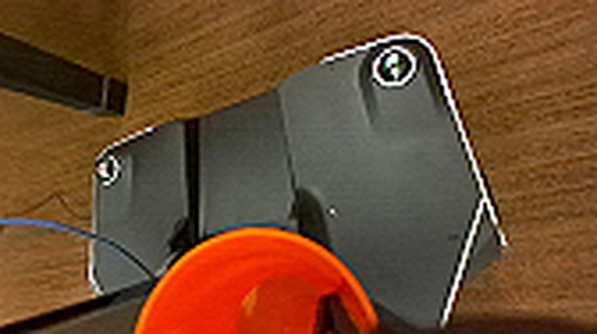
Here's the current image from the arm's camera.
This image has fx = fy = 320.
Prompt: Give the depth of the orange bowl located at (254,286) relative to the camera.
Response: roughly 15.9 centimeters

Prompt: Which would the camera see as farther away: the point at (83,310) or the point at (421,300)?
Response: the point at (421,300)

Prompt: If I'm looking through this camera, how far away is the point at (172,154)?
Response: roughly 57.3 centimeters

